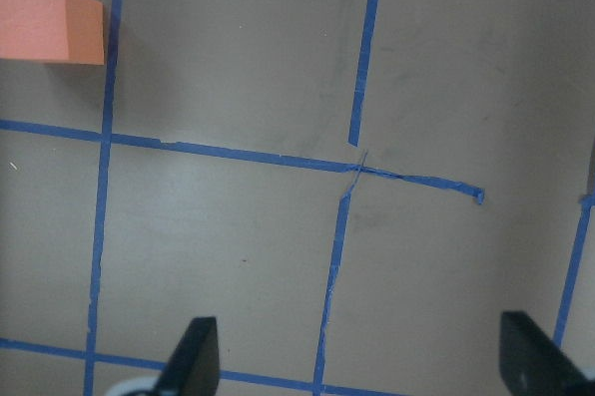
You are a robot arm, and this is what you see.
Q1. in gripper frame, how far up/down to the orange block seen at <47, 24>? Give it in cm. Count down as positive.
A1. -14.3

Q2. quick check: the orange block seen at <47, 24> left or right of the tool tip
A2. left

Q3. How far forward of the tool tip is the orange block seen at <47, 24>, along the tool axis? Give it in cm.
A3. 24.4

